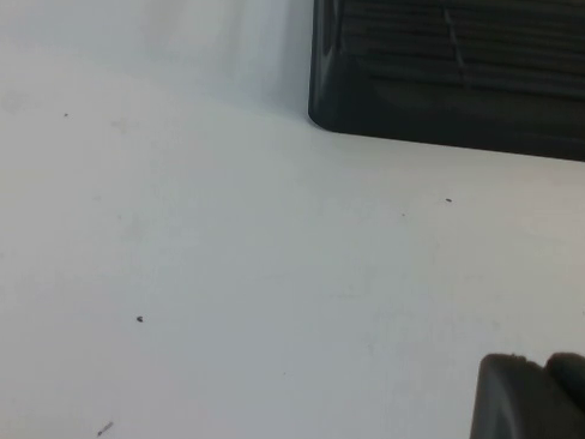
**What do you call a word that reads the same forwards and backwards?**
A palindrome

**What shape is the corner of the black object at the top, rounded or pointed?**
Rounded

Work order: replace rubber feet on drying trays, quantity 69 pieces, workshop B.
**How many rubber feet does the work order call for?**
The work order calls for 69 pieces.

**Tell me if the white table seen at (x=181, y=317) is nearer to the camera than 60 cm. Return a boolean.**
true

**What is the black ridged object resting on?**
The black ridged object is resting on a white surface.

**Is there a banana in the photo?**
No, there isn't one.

**The rack seen at (x=481, y=66) and the surface at (x=88, y=378): which one is nearer to the camera? Answer in a sentence.**
Measured from the camera, the closer of the rack seen at (x=481, y=66) and the surface at (x=88, y=378) is the surface at (x=88, y=378).

